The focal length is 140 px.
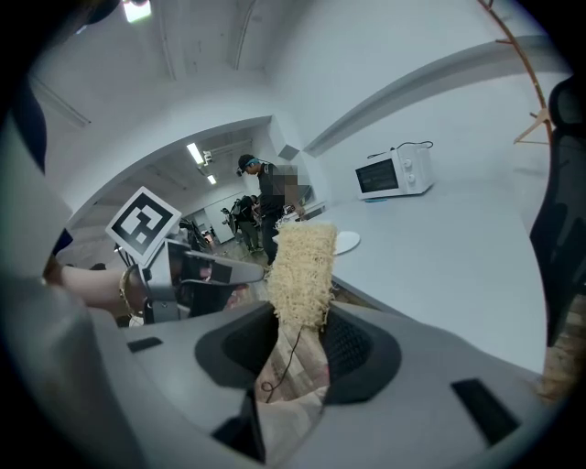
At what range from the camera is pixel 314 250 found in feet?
0.340

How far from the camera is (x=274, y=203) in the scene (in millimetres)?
1542

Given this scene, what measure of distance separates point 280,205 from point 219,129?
51.63 inches

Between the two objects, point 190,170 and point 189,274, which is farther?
point 190,170

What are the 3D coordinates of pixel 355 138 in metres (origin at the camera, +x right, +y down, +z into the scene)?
(0.564, -0.927, 1.142)

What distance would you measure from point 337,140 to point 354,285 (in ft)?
5.270

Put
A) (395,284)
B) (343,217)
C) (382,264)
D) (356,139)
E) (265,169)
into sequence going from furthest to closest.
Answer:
(265,169) > (356,139) > (343,217) > (382,264) > (395,284)

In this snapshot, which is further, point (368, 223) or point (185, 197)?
point (185, 197)

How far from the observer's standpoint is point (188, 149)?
2303 mm

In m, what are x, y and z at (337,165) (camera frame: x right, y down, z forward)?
(0.468, -0.811, 1.515)

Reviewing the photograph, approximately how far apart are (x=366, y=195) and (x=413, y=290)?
0.791 meters

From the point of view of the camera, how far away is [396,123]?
0.758 meters

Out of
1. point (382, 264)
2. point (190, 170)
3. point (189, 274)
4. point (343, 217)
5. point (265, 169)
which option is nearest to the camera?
point (189, 274)

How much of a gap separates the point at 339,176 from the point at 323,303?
1.726 m

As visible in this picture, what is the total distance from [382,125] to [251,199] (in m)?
2.533

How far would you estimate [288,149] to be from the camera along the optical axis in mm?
1739

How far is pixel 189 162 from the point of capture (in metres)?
3.494

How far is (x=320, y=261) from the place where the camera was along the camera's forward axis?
101 millimetres

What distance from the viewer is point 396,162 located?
1.835 ft

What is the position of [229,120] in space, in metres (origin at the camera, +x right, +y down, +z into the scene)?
(-0.866, -1.427, 1.351)

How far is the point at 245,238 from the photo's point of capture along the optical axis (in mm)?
3028

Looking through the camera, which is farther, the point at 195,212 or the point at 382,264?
the point at 195,212

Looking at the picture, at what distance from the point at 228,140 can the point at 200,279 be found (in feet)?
14.182
